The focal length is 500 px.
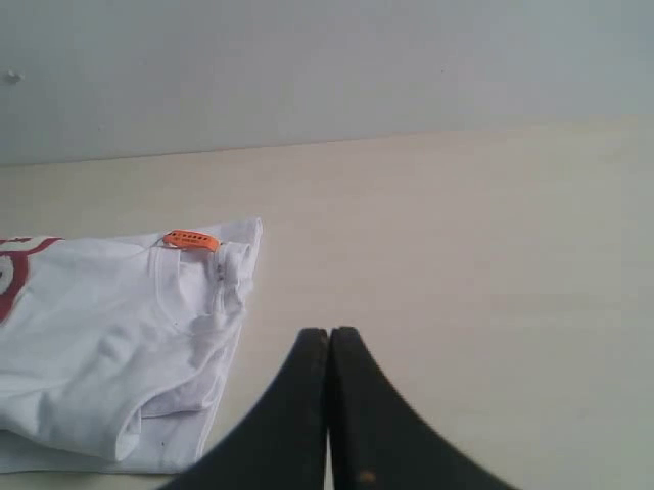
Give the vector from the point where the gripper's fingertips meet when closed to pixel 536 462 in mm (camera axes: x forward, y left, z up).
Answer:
(162, -116, -97)

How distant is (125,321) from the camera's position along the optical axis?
0.387 metres

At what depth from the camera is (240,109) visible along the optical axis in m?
0.658

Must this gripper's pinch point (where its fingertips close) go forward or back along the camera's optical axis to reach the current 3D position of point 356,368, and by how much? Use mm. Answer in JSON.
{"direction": "back", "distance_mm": 25}

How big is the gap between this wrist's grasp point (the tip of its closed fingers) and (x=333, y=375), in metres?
0.025

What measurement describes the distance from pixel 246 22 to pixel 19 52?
0.285 metres

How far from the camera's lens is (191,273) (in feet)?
1.437

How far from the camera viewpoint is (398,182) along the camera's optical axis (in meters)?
0.566

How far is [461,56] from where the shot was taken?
23.47 inches

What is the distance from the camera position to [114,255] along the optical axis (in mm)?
443

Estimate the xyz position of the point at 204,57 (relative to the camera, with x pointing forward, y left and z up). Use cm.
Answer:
(61.1, 14.5, 20.4)

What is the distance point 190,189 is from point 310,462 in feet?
1.873

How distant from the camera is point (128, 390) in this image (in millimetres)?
316

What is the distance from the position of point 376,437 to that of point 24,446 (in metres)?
0.326

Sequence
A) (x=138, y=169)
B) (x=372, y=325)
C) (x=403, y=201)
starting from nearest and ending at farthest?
(x=372, y=325) < (x=403, y=201) < (x=138, y=169)

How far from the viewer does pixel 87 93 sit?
0.652 m

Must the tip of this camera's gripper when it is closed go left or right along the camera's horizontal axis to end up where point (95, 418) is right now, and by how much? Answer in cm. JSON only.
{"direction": "left", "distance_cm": 13.7}

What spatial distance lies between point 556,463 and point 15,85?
711 mm

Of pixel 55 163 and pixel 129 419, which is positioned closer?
pixel 129 419

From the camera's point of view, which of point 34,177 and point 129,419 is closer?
point 129,419

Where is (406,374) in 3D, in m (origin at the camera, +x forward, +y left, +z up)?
(0.341, -0.055, -0.100)

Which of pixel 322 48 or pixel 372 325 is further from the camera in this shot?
pixel 322 48

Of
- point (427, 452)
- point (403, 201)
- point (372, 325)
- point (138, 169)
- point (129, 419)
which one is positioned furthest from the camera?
point (138, 169)

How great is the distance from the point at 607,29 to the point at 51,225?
0.658 m

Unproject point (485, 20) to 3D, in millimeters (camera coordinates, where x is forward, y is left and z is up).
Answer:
(567, -179, 230)

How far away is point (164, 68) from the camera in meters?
0.623

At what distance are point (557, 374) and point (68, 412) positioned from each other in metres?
0.305
